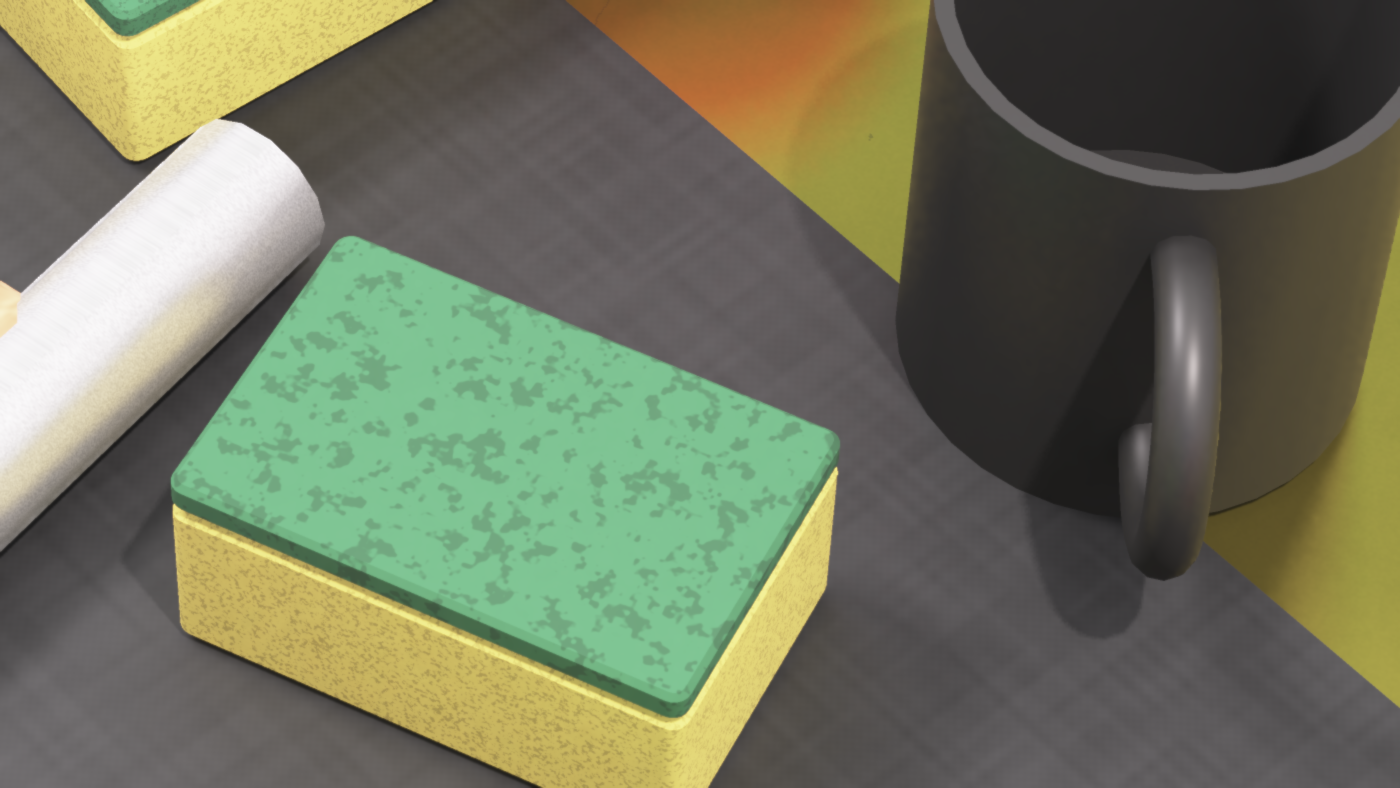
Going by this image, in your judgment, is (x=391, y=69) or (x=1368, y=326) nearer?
(x=1368, y=326)

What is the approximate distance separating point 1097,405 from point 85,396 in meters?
0.16

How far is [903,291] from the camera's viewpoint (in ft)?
2.70

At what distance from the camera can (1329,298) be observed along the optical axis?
2.567ft

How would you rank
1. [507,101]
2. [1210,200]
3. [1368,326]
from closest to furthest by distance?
[1210,200]
[1368,326]
[507,101]

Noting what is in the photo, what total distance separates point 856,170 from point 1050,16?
51 mm

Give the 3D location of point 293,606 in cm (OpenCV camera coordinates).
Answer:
(-6.1, 3.2, 77.0)

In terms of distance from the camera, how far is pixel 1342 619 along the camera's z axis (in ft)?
2.64

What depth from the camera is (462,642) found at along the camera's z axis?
75.5 cm

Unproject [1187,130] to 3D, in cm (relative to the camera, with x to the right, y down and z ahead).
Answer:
(8.0, -4.3, 84.9)

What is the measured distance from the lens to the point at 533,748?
768 mm

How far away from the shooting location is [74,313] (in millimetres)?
796

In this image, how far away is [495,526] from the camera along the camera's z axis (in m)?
0.76

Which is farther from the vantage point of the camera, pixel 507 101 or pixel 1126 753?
pixel 507 101

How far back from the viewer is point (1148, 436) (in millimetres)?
792

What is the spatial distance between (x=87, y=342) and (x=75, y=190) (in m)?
0.06

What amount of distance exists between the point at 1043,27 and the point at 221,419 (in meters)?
0.15
